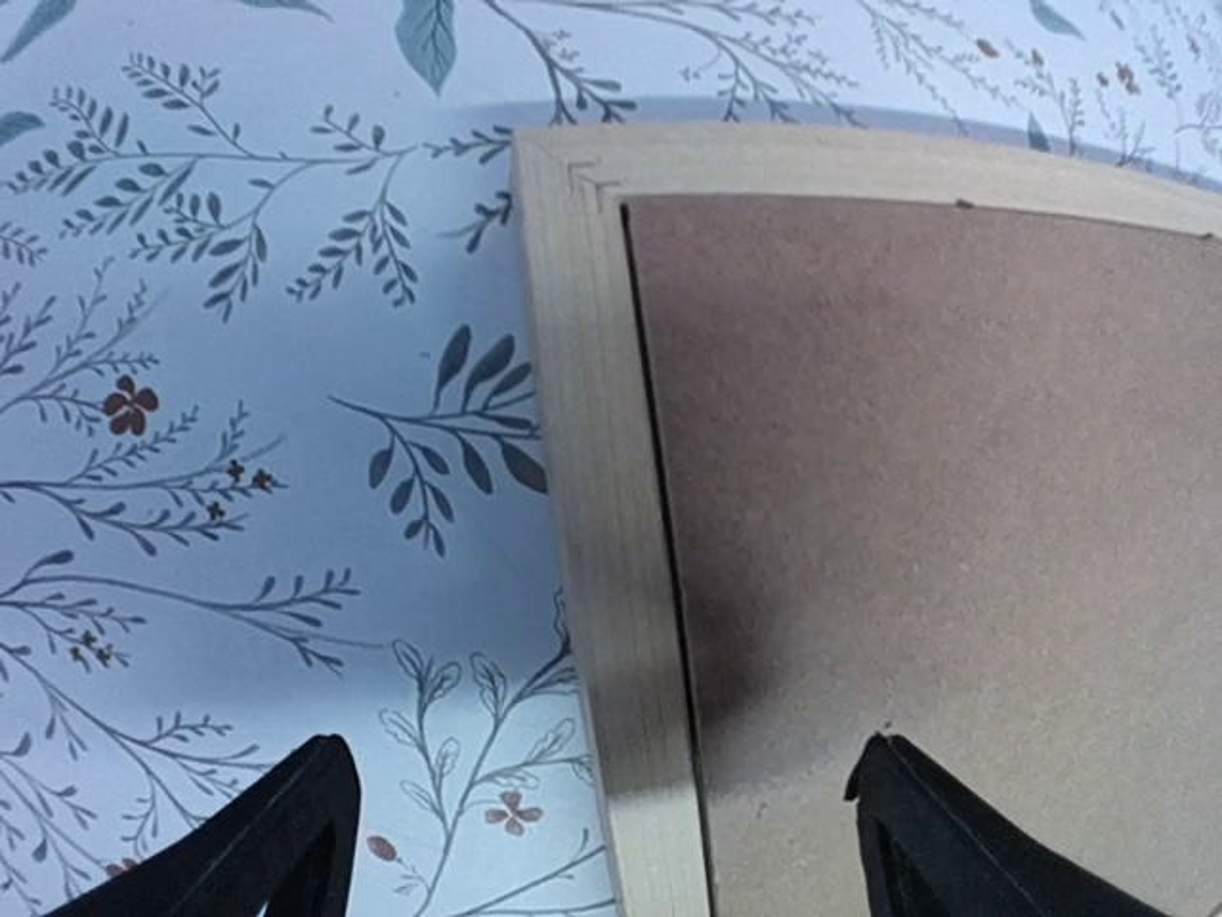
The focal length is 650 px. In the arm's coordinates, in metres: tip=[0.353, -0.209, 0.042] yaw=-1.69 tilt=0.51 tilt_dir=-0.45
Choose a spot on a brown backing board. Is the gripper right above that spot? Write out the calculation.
Brown backing board: pixel (940, 419)
Spot straight below the gripper: (588, 730)
Error right in the image ~ 0.074 m
Error up in the image ~ 0.058 m
Image right, in the arm's axes = (cos(yaw), sin(yaw)) = (cos(-1.69), sin(-1.69)) = (-0.119, -0.993)
Image up, in the arm's axes = (-sin(yaw), cos(yaw)) = (0.993, -0.119)
Move = error right * image right + error up * image up = 0.074 * (-0.119, -0.993) + 0.058 * (0.993, -0.119) = (0.049, -0.080) m
Goal = tip + move = (0.353, -0.209) + (0.049, -0.080) = (0.402, -0.289) m
Length of the move = sqrt(0.049**2 + (-0.080)**2) = 0.094 m
Lined up (within 0.02 m)? 0.094 >= 0.02, so no
